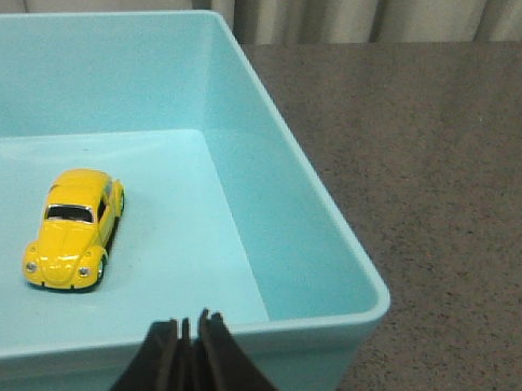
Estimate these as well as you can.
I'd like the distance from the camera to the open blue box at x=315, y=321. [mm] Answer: 182 mm
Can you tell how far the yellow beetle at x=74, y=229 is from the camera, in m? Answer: 0.32 m
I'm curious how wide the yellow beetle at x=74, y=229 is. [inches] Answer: 2 in
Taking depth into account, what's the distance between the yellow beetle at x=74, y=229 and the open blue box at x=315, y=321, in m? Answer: 0.18 m
